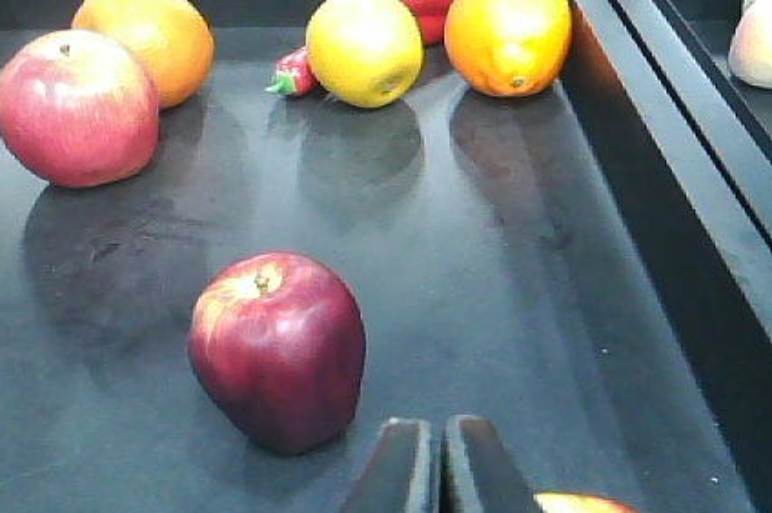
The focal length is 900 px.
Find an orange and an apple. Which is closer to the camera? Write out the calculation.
Orange: at (141, 13), depth ≈ 61.3 cm
Apple: at (77, 100), depth ≈ 52.6 cm
Comparison: 52.6 < 61.3
Answer: apple
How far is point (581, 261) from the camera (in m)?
0.523
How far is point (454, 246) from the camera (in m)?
0.534
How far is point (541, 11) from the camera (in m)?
0.635
